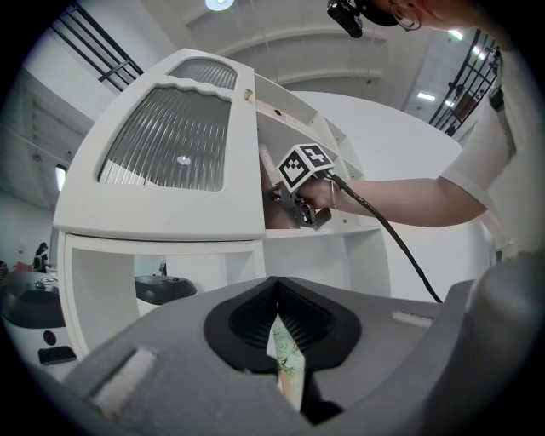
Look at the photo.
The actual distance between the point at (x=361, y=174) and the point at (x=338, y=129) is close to 321 mm.
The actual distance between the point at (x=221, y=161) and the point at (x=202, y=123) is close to 92 mm.
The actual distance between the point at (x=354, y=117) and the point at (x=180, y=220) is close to 1163 mm.
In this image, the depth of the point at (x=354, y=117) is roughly 707 mm.
